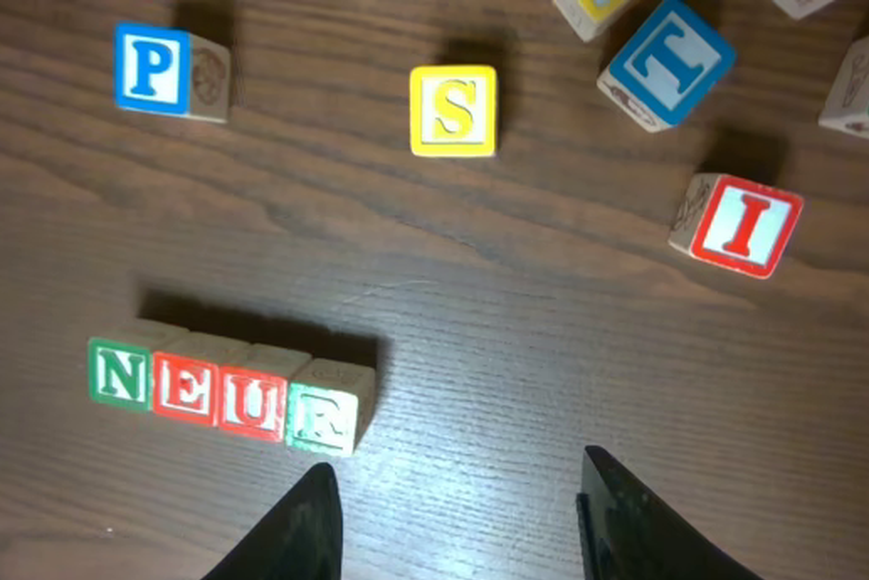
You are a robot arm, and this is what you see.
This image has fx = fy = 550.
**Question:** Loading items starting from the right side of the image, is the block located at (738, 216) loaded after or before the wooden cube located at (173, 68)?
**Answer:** before

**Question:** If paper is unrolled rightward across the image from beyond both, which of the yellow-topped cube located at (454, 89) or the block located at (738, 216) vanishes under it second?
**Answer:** the block

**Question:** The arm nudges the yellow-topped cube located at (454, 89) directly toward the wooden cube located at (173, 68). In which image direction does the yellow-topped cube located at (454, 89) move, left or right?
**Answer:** left

